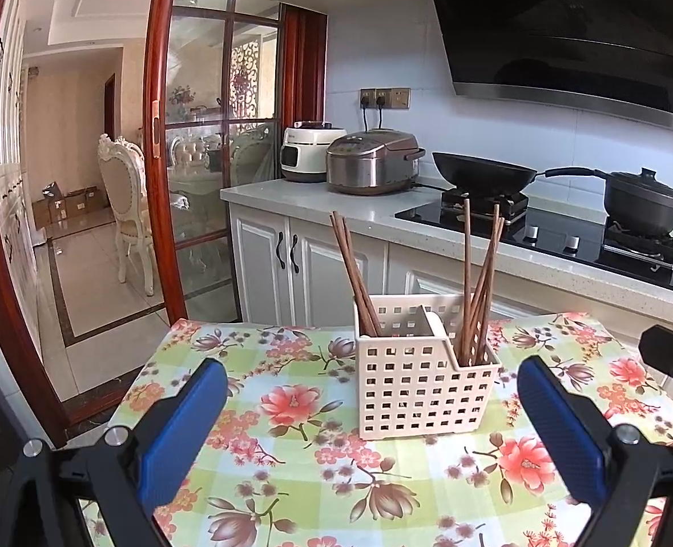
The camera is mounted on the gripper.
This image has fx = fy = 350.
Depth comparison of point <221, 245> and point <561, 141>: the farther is point <221, 245>.
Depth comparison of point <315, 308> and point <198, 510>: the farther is point <315, 308>.
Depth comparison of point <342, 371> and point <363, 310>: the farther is point <342, 371>.
